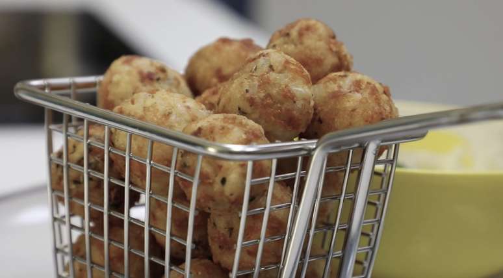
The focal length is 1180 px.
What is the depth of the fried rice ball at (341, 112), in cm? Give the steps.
Opposite edges: (309, 138), (374, 79)
True size ≈ 3.3 cm
Apparent size = √((374 - 309)² + (138 - 79)²) = 88 px
Distance from the camera = focal length · true size / apparent size = 1180 · 3.3 / 88 = 44.2 cm
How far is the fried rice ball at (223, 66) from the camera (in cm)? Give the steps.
Opposite edges: (188, 85), (262, 47)
True size ≈ 3.6 cm
Apparent size = √((262 - 188)² + (85 - 47)²) = 83 px
Distance from the camera = focal length · true size / apparent size = 1180 · 3.6 / 83 = 51.2 cm
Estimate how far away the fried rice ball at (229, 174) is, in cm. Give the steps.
Opposite edges: (218, 113), (218, 211)
True size ≈ 3.4 cm
Apparent size = 211 - 113 = 98 px
Distance from the camera = focal length · true size / apparent size = 1180 · 3.4 / 98 = 40.9 cm
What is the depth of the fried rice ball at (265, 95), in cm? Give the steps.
Opposite edges: (225, 81), (307, 126)
True size ≈ 3.4 cm
Apparent size = √((307 - 225)² + (126 - 81)²) = 94 px
Distance from the camera = focal length · true size / apparent size = 1180 · 3.4 / 94 = 42.7 cm
